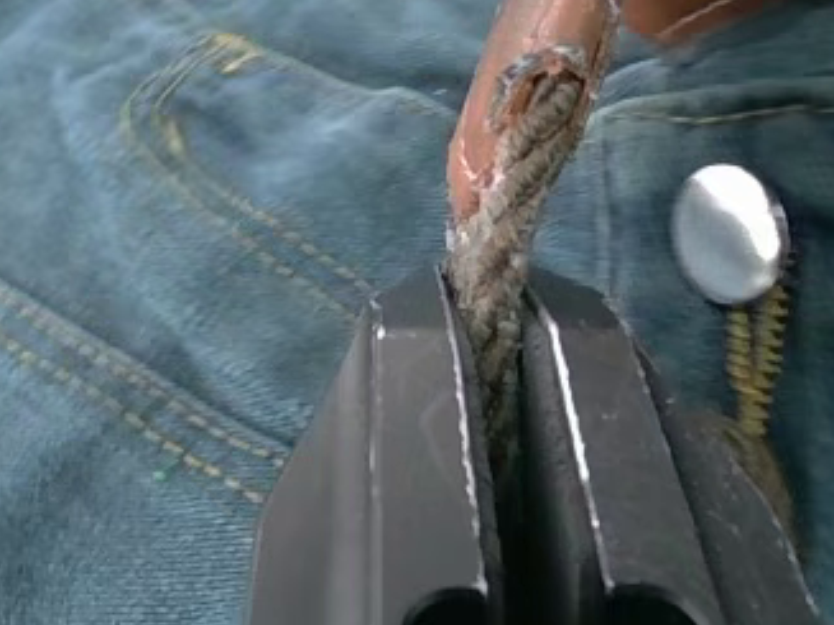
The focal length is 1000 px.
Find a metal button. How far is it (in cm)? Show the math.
Position in the image: (728, 213)
Edges: (672, 234), (786, 234)
Apparent span = 786 - 672 = 114 px
Physical span ≈ 1.5 cm
Distance = focal length * physical span / apparent span = 1000 * 1.5 / 114 = 13.2 cm
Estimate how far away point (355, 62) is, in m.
0.206
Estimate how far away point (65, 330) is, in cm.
17.7
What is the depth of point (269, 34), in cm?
22.0
